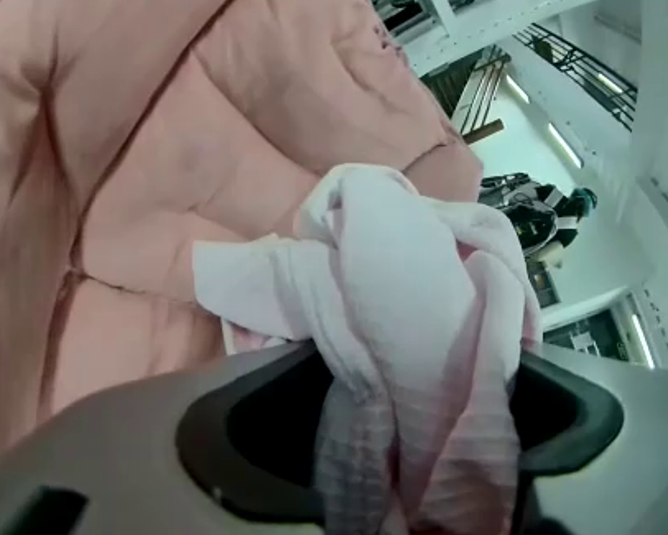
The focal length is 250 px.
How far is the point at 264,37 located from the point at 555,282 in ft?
13.330

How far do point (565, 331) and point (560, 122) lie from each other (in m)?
3.986

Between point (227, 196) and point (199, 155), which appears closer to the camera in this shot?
point (199, 155)

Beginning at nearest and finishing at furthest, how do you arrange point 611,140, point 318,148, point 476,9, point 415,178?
1. point 318,148
2. point 415,178
3. point 476,9
4. point 611,140

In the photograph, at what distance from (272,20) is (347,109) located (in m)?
0.131

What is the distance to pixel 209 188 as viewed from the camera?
298 millimetres

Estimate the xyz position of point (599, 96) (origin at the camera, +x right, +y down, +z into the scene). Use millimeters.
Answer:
(3831, -2469, 1729)

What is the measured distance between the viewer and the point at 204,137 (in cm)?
25.3

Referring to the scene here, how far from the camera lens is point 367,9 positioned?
0.195 m

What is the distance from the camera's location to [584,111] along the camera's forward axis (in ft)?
6.109

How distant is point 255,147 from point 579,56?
5.602 metres

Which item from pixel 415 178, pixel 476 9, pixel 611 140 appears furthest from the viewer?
pixel 611 140

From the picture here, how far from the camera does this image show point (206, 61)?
0.656 ft

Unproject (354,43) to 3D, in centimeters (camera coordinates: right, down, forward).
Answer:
(0.7, -24.9, 21.4)

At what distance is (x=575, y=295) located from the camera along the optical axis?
2.479 meters

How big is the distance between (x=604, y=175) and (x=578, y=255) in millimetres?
1319

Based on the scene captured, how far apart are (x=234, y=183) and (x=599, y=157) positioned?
4.386 m

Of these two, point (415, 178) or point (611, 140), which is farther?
point (611, 140)

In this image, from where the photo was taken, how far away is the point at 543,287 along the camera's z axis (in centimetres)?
275.2

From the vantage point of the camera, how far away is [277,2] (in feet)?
0.550

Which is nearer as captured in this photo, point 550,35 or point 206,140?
point 206,140

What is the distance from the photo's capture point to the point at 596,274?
2.274m

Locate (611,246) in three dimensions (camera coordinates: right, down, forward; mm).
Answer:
(3817, -108, 2116)
